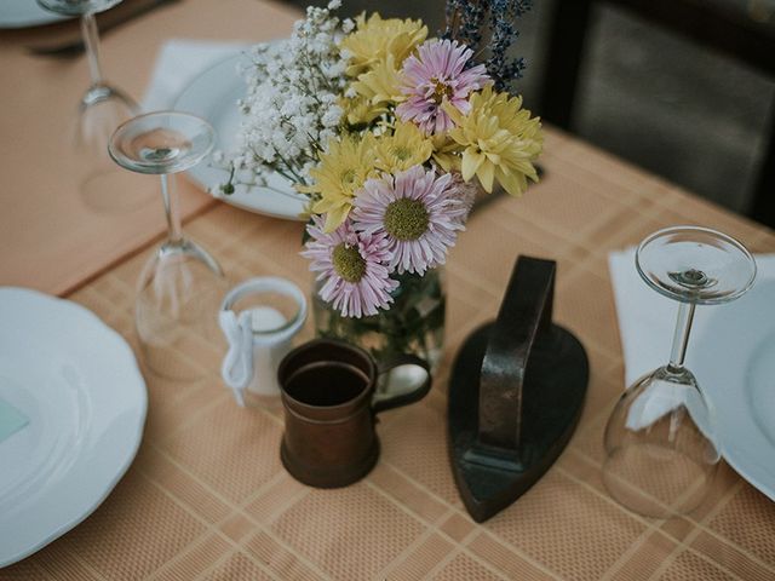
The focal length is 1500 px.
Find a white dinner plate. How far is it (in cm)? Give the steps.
Pixel: (227, 125)
Endpoints: (201, 73), (275, 217)
Apparent size = √((275 - 201)² + (217 - 73)²) = 162 px
True size ≈ 13.1 cm
Distance = focal length × true size / apparent size = 1500 × 13.1 / 162 = 121.3 cm
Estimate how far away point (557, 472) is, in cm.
97.8
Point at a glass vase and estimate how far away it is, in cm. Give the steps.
Pixel: (394, 327)
Endpoints: (319, 335), (443, 318)
Apparent size = √((443 - 319)² + (335 - 318)²) = 125 px
True size ≈ 8.1 cm
Distance = focal length × true size / apparent size = 1500 × 8.1 / 125 = 97.2 cm
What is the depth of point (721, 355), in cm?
100.6
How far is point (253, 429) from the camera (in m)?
1.003
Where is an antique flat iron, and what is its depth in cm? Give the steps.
Pixel: (514, 395)
Endpoints: (482, 521), (545, 262)
Apparent size = √((545 - 482)² + (521 - 262)²) = 267 px
True size ≈ 17.0 cm
Distance = focal length × true size / apparent size = 1500 × 17.0 / 267 = 95.5 cm
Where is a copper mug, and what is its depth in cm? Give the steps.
Pixel: (336, 410)
Endpoints: (308, 483), (359, 347)
Apparent size = √((359 - 308)² + (483 - 347)²) = 145 px
True size ≈ 9.1 cm
Distance = focal length × true size / apparent size = 1500 × 9.1 / 145 = 94.1 cm
